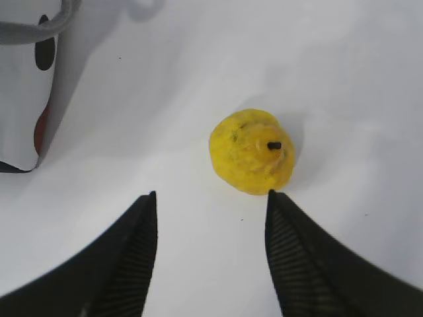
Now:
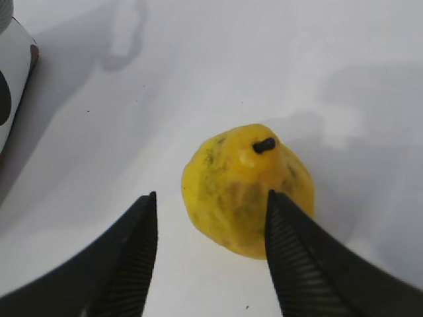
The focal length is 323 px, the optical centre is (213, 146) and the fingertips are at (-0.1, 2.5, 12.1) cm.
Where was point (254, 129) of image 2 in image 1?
[269, 133]
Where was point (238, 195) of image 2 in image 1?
[251, 165]
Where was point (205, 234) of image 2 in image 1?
[223, 179]
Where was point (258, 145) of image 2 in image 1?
[270, 144]
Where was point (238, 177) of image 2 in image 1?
[254, 159]
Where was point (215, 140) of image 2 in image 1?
[239, 124]
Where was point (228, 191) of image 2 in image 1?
[245, 162]
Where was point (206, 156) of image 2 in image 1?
[231, 134]
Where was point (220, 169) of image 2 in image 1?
[242, 148]
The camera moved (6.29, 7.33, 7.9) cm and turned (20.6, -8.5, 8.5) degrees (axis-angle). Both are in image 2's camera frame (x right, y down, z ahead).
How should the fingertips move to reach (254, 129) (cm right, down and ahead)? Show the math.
Same point in image 1: (269, 133)
Lens distortion: small
Without the rotation = (269, 133) rotated by (-20.6, 8.5, -8.5) degrees = (331, 241)
Parallax in y = 241 - 129 = 112 px
Pixels from centre = 241 - 146 = 95 px
Depth = (focal length * move down - pixels from centre * move ahead) / parallax = (323 * 7.33 - 95 * 7.9) / 112 = (2367.59 - 750.5) / 112 = 1617.09 / 112 = 14.4 cm
Right of the camera = (x - centre x) * depth / focal length = (254 - 213) * 14.4 / 323 = 1.8 cm
Down from the camera = (y - centre y) * depth / focal length = (129 - 146) * 14.4 / 323 = -0.8 cm
Offset = (right, down, depth) - fingertips = (1.8, -0.8, 14.4) - (-0.1, 2.5, 12.1) = (1.9, -3.3, 2.3) cm
If I closed now, would that point be between the fingertips? no
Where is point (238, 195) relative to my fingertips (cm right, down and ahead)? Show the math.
Same point in image 1: (251, 165)
Lens distortion: small
Without the rotation = (251, 165) rotated by (-20.6, 8.5, -8.5) degrees = (319, 281)
Parallax in y = 281 - 195 = 86 px
Pixels from centre = 281 - 146 = 135 px
Depth = (focal length * move down - pixels from centre * move ahead) / parallax = (323 * 7.33 - 135 * 7.9) / 86 = (2367.59 - 1066.5) / 86 = 1301.09 / 86 = 15.1 cm
Right of the camera = (x - centre x) * depth / focal length = (238 - 213) * 15.1 / 323 = 1.2 cm
Down from the camera = (y - centre y) * depth / focal length = (195 - 146) * 15.1 / 323 = 2.3 cm
Offset = (right, down, depth) - fingertips = (1.2, 2.3, 15.1) - (-0.1, 2.5, 12.1) = (1.3, -0.2, 3.0) cm
If I closed now, would that point be between the fingertips? no
